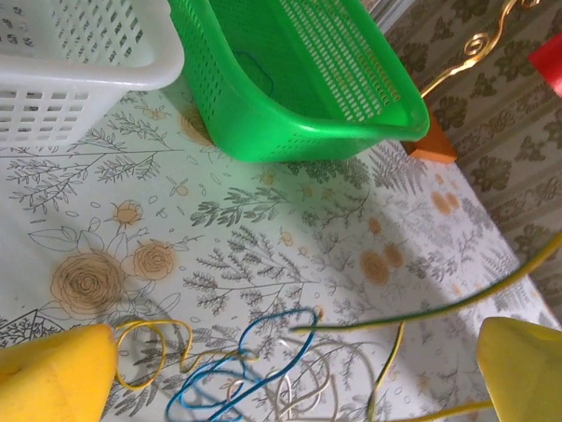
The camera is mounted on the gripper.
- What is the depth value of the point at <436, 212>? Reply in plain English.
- The distance between the lens and the point at <436, 212> is 501 millimetres.
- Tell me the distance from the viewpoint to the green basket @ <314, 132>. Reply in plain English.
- From the viewpoint of this photo, the green basket @ <314, 132> is 261 millimetres away.
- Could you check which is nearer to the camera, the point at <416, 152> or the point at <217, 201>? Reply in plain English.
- When the point at <416, 152> and the point at <217, 201> are compared by distance to the camera, the closer is the point at <217, 201>.
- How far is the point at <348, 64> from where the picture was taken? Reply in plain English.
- The point at <348, 64> lies at roughly 455 millimetres from the camera.
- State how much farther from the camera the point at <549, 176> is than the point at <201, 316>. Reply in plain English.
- The camera's distance to the point at <549, 176> is greater than its distance to the point at <201, 316> by 334 millimetres.
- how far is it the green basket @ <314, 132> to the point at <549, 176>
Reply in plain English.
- Measured point to point, the green basket @ <314, 132> and the point at <549, 176> are 527 millimetres apart.
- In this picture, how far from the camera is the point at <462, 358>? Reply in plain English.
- The point at <462, 358> is at a depth of 377 millimetres.
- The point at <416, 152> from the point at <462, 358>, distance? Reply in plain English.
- From the point at <416, 152> to the point at <462, 358> it is 294 millimetres.
